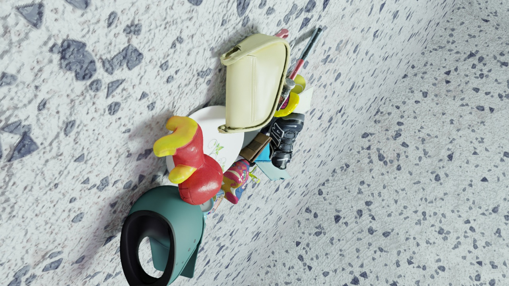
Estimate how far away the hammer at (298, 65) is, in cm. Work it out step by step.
Opposite edges: (318, 27), (277, 110)
Actual size across the view ≈ 26.0 cm
Size in the image = √((318 - 277)² + (110 - 27)²) = 93 px
Focal length ≈ 360 px
Distance = focal length · actual size / size in the image = 360 · 26.0 / 93 = 100.6 cm
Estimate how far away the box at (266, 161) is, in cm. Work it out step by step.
Opposite edges: (266, 145), (287, 178)
Actual size across the view ≈ 14.1 cm
Size in the image = √((287 - 266)² + (178 - 145)²) = 39 px
Distance = focal length · actual size / size in the image = 360 · 14.1 / 39 = 130.2 cm
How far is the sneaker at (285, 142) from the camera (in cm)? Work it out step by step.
Opposite edges: (294, 113), (274, 166)
Actual size across the view ≈ 17.8 cm
Size in the image = √((294 - 274)² + (166 - 113)²) = 57 px
Distance = focal length · actual size / size in the image = 360 · 17.8 / 57 = 112.4 cm
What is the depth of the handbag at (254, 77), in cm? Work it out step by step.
Opposite edges: (254, 34), (254, 130)
Actual size across the view ≈ 23.2 cm
Size in the image = 130 - 34 = 96 px
Distance = focal length · actual size / size in the image = 360 · 23.2 / 96 = 87.0 cm
